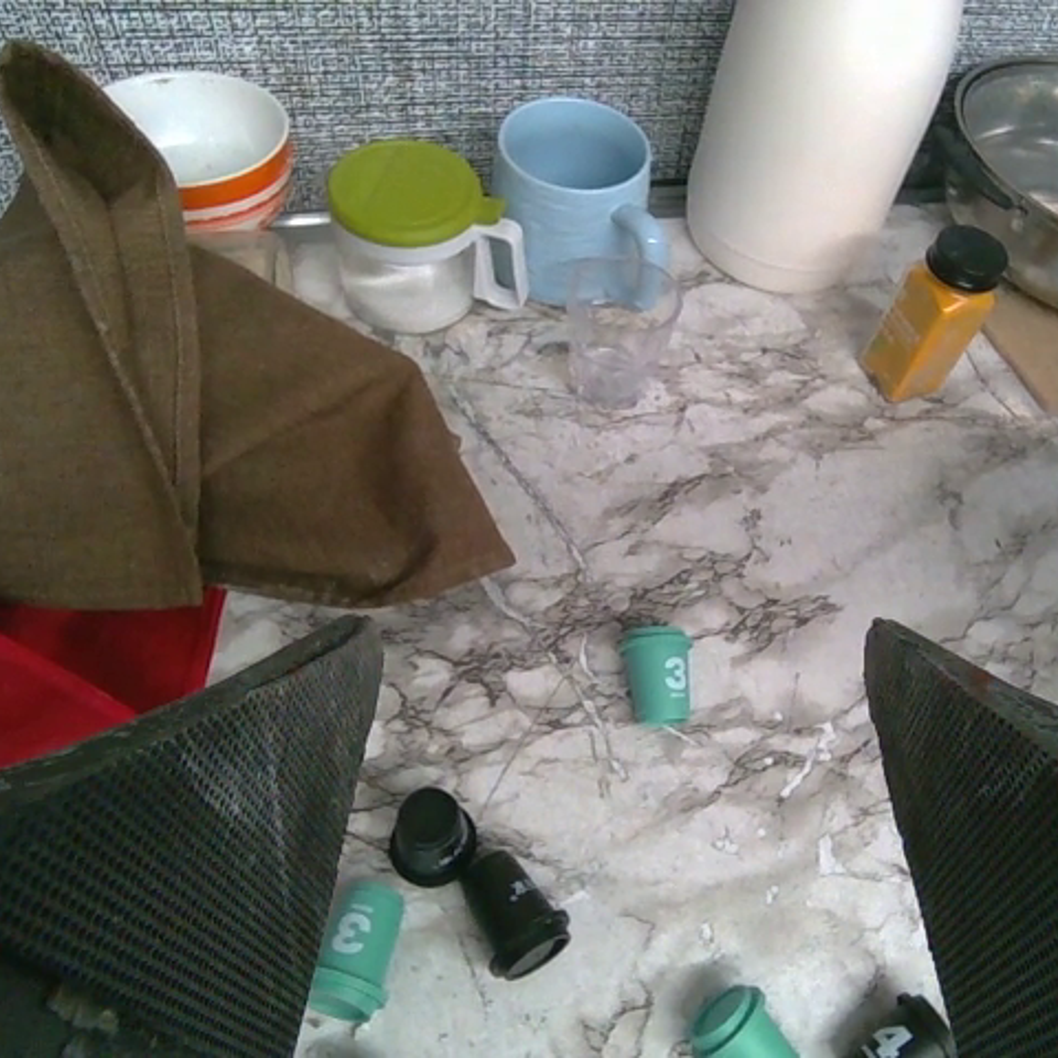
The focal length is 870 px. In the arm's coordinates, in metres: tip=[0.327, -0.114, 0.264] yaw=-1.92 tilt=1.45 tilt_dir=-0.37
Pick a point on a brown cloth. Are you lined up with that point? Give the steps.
Brown cloth: at (150, 424)
Spot straight below the gripper: (521, 889)
Error right in the image ~ -0.179 m
Error up in the image ~ 0.181 m
Image right, in the arm's axes = (cos(yaw), sin(yaw)) = (cos(-1.92), sin(-1.92)) = (-0.342, -0.940)
Image up, in the arm's axes = (-sin(yaw), cos(yaw)) = (0.940, -0.342)
Move = error right * image right + error up * image up = -0.179 * (-0.342, -0.940) + 0.181 * (0.940, -0.342) = (0.231, 0.106) m
Goal = tip + move = (0.327, -0.114) + (0.231, 0.106) = (0.558, -0.008) m
Distance to move = sqrt(0.231**2 + 0.106**2) = 0.254 m
Lined up (within 0.02 m)? 0.254 >= 0.02, so no
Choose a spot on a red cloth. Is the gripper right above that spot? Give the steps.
Red cloth: at (23, 682)
Spot straight below the gripper: (521, 889)
Error right in the image ~ -0.204 m
Error up in the image ~ 0.068 m
Image right, in the arm's axes = (cos(yaw), sin(yaw)) = (cos(-1.92), sin(-1.92)) = (-0.342, -0.940)
Image up, in the arm's axes = (-sin(yaw), cos(yaw)) = (0.940, -0.342)
Move = error right * image right + error up * image up = -0.204 * (-0.342, -0.940) + 0.068 * (0.940, -0.342) = (0.134, 0.169) m
Goal = tip + move = (0.327, -0.114) + (0.134, 0.169) = (0.461, 0.055) m
Distance to move = sqrt(0.134**2 + 0.169**2) = 0.216 m
Lined up (within 0.02 m)? 0.216 >= 0.02, so no
